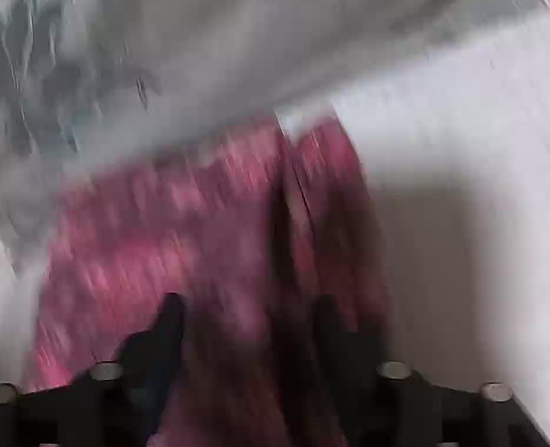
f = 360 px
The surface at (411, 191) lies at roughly 16.2cm from the camera.
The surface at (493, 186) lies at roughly 13.7cm from the camera.
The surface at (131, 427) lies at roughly 6.7cm from the camera.
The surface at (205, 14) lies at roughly 18.4cm from the camera.
